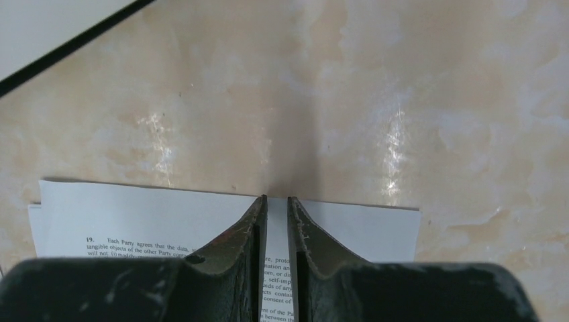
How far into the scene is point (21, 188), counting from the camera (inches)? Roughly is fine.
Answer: 7 in
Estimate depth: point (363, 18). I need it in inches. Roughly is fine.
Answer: 5 in
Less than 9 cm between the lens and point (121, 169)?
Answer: no
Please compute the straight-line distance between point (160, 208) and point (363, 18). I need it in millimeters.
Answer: 141 mm
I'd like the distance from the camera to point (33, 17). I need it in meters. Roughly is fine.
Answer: 0.14 m
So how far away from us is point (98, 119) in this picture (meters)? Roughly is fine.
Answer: 0.15 m
